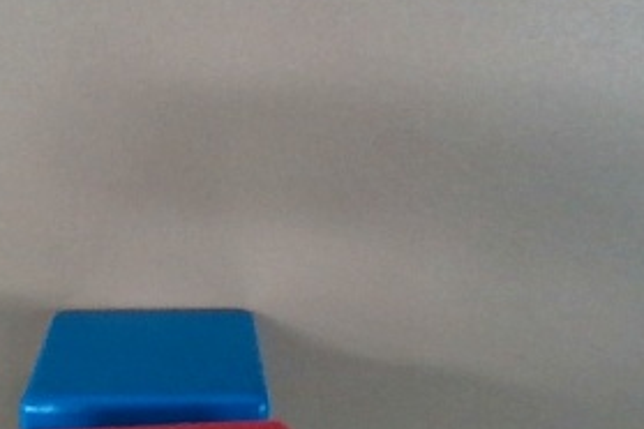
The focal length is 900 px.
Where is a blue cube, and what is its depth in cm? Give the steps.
Pixel: (146, 365)
Edges: (32, 373), (261, 361)
Size in pixels = √((261 - 32)² + (373 - 361)²) = 229 px
Actual size ≈ 4.8 cm
Depth = focal length × actual size / size in pixels = 900 × 4.8 / 229 = 18.9 cm
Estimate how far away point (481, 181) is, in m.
0.21
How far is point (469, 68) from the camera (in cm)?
20.8
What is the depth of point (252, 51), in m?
0.20
